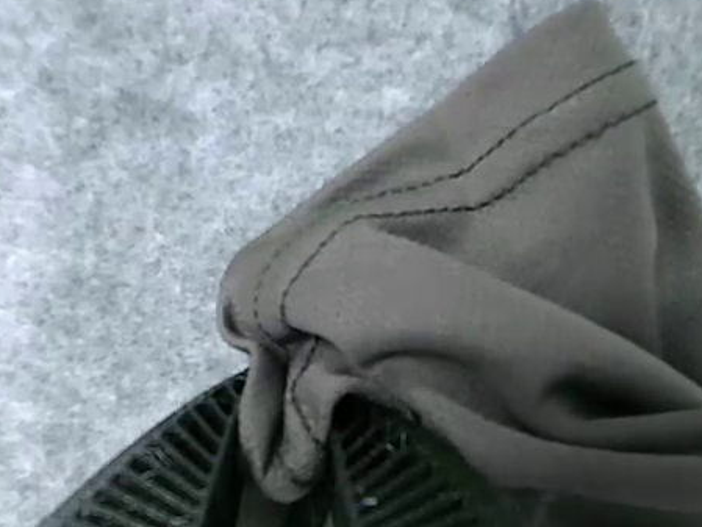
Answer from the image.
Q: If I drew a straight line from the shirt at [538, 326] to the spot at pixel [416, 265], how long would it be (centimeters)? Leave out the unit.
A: 2.0
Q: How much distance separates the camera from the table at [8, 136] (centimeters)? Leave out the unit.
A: 10.4
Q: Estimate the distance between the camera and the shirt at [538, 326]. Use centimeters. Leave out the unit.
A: 10.5
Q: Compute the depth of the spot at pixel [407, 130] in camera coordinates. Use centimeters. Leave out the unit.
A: 10.6
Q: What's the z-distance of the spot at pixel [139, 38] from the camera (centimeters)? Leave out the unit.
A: 10.3
